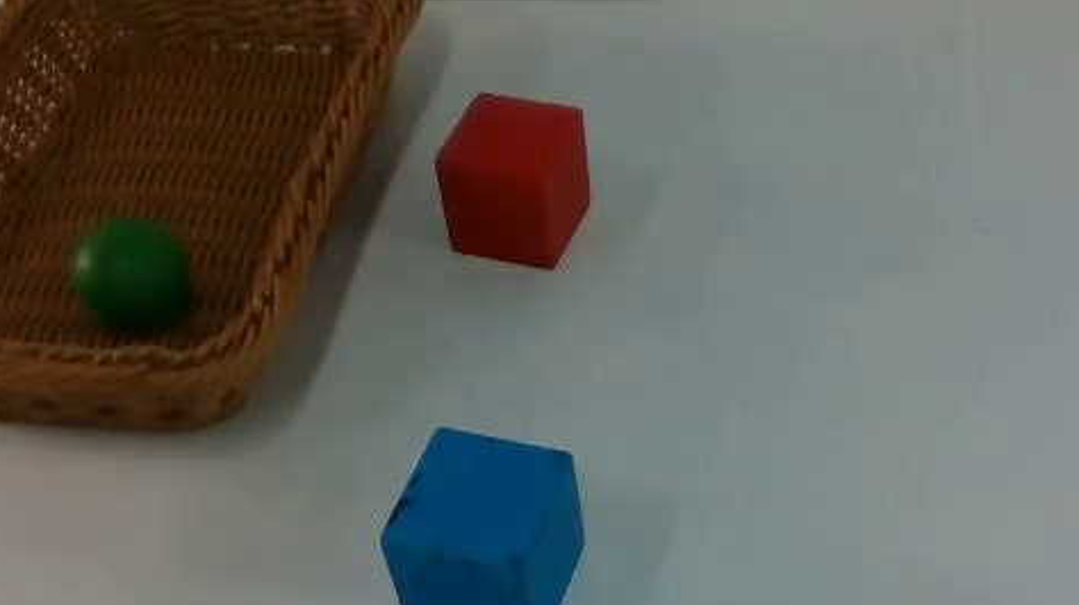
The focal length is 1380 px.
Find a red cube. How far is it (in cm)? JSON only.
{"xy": [513, 180], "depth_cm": 55.0}
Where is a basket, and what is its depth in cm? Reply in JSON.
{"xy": [315, 183], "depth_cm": 53.4}
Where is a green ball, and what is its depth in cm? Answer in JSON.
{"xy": [133, 271], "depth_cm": 53.2}
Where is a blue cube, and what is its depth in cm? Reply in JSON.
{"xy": [483, 540], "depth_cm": 42.7}
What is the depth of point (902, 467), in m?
0.498
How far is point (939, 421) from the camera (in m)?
0.511
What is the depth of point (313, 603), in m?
0.479
